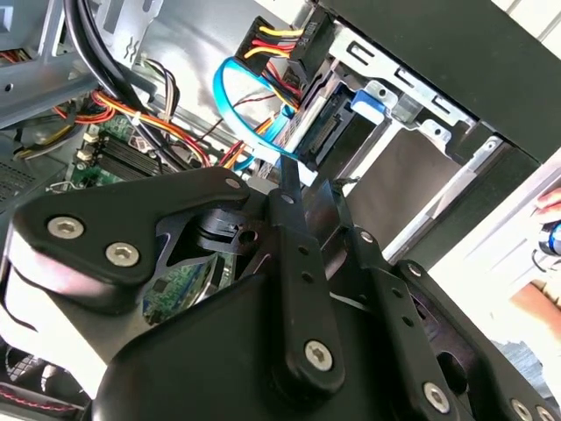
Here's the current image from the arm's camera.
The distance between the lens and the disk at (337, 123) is 18 cm.
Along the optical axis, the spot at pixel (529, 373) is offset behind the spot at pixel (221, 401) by 170 cm.
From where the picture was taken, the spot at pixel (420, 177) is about 24 cm away.
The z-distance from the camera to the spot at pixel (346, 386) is 7 cm.
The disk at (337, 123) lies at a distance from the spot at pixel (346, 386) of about 14 cm.
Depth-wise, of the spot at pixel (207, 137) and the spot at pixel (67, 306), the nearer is the spot at pixel (67, 306).
